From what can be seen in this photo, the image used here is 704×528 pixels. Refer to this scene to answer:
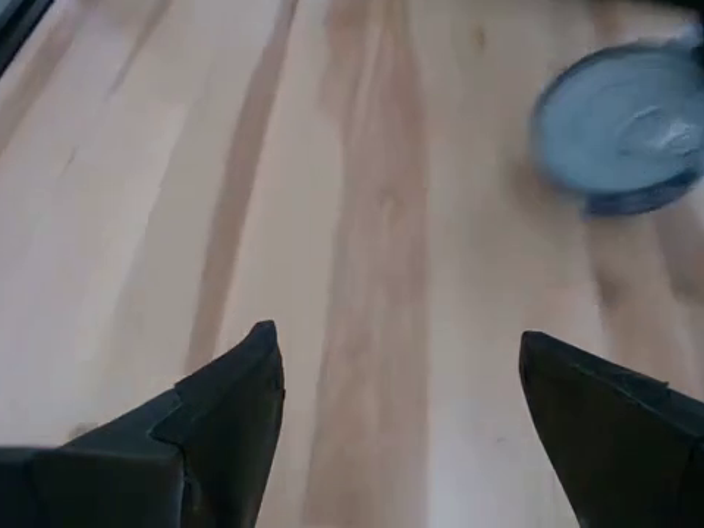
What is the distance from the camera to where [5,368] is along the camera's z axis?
182 mm

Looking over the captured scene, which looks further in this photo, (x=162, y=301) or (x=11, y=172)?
(x=11, y=172)

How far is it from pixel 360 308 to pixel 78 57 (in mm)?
218

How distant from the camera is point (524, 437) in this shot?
194mm

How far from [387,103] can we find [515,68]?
0.104 meters

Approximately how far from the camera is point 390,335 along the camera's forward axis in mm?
210

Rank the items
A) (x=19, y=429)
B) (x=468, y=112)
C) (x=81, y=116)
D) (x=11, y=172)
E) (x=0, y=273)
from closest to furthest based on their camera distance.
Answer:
(x=19, y=429) < (x=0, y=273) < (x=11, y=172) < (x=81, y=116) < (x=468, y=112)

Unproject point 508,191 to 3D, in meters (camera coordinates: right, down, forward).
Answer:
(0.087, -0.040, 0.264)

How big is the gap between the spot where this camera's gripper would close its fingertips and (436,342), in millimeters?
106

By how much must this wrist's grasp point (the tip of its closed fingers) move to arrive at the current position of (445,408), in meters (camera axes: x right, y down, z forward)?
(0.026, 0.041, 0.087)

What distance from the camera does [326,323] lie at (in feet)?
0.686

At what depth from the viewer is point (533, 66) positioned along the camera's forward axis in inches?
12.82

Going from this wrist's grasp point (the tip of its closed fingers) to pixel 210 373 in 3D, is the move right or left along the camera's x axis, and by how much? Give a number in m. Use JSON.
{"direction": "left", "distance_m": 0.037}

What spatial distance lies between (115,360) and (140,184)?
0.089 meters

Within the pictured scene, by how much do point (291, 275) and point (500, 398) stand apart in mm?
107

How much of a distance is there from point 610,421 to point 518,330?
0.499 ft

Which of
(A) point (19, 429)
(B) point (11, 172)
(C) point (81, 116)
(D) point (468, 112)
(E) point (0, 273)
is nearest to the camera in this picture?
(A) point (19, 429)

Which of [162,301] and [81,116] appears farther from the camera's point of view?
[81,116]

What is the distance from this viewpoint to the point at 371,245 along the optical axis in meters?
0.233

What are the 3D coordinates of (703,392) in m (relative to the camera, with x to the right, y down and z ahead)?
(0.164, 0.060, 0.215)

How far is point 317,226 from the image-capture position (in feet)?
0.770

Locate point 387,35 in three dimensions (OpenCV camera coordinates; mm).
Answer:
(24, -154, 321)

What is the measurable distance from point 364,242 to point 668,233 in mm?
176

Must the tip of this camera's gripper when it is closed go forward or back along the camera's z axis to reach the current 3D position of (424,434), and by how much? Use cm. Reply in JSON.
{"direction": "forward", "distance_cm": 8.1}

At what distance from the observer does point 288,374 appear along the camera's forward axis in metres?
0.195

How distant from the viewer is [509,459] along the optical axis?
0.189m

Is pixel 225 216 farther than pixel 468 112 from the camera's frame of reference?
No
